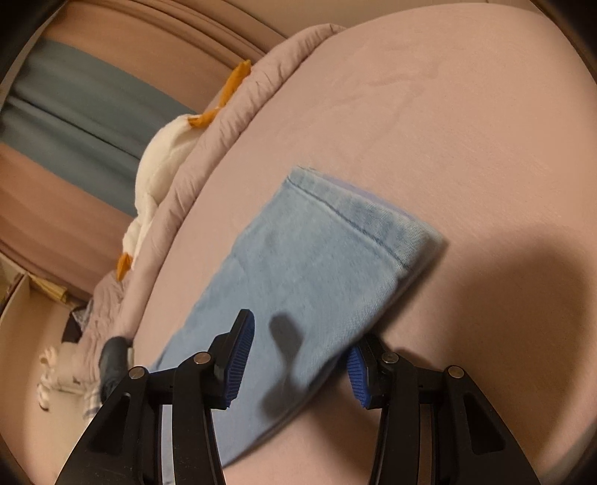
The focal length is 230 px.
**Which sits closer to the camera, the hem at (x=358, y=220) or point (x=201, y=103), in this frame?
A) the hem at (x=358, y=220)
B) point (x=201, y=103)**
A

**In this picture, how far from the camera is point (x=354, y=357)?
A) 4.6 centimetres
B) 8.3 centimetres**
B

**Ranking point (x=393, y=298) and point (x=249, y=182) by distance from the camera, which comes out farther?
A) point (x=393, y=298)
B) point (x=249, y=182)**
B

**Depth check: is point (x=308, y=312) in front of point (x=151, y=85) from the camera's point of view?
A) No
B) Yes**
B

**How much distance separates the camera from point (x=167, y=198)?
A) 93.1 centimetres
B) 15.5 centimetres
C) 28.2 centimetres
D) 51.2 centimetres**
D

